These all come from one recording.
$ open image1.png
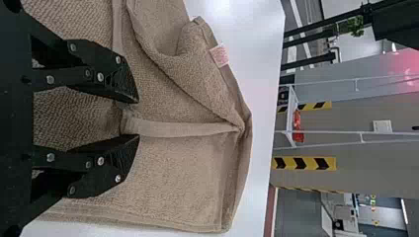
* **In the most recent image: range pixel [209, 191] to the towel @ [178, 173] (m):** 0.06
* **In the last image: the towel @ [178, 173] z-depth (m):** 0.24
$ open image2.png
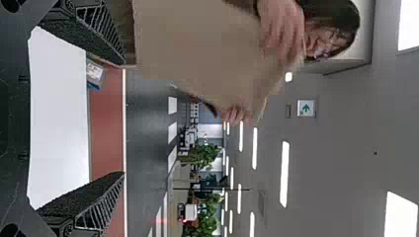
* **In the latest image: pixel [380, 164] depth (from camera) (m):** 1.92
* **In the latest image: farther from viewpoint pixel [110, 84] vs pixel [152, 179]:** pixel [152, 179]
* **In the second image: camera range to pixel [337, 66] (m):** 2.29
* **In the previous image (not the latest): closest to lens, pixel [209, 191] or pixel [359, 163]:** pixel [209, 191]
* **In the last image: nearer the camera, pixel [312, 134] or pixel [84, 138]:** pixel [84, 138]
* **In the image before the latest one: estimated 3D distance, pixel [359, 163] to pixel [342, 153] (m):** 0.14
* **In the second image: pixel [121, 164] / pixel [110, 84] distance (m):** 1.10
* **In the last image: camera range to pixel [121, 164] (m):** 2.90
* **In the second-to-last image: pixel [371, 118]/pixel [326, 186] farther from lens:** pixel [326, 186]
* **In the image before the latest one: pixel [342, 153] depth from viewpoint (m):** 1.85
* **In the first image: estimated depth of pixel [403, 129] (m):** 1.71
